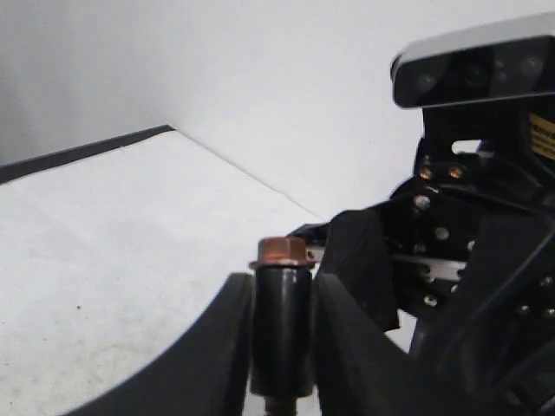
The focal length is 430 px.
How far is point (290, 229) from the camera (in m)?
0.77
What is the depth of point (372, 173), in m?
0.76
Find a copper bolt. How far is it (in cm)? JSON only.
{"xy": [283, 251], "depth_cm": 11.5}
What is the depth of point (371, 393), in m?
0.06
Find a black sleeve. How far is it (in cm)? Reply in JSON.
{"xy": [281, 338], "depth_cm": 10.9}
